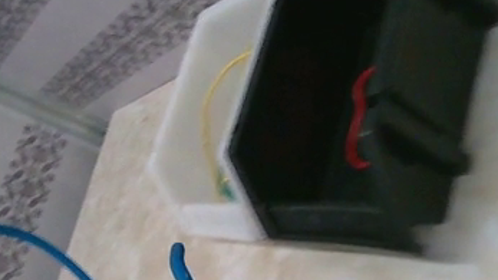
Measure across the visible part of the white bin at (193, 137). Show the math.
Real size ≈ 18.6 cm
Edge pixels: (204, 236), (221, 0)
Size in pixels = √((221 − 204)² + (236 − 0)²) = 237 px
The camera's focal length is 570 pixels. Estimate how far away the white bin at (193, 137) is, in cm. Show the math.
Depth = focal length × real size / size in pixels = 570 × 18.6 / 237 = 44.7 cm
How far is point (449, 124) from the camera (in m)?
0.288
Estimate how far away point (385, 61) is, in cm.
25.8
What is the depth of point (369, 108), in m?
0.256
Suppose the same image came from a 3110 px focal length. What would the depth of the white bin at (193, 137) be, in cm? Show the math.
Depth = focal length × real size / size in pixels = 3110 × 18.6 / 237 = 244.1 cm
